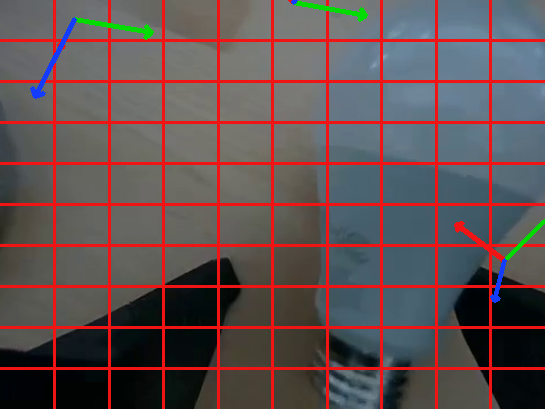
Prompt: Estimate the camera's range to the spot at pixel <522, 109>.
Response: 11.3 centimetres.

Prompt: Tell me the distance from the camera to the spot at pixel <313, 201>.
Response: 11.7 centimetres.

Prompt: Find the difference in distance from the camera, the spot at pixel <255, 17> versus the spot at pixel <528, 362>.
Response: 5.9 centimetres.

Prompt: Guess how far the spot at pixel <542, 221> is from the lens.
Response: 11.6 centimetres.

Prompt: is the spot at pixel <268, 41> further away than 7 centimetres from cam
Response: Yes.

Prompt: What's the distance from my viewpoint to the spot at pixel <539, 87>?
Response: 11.7 centimetres.

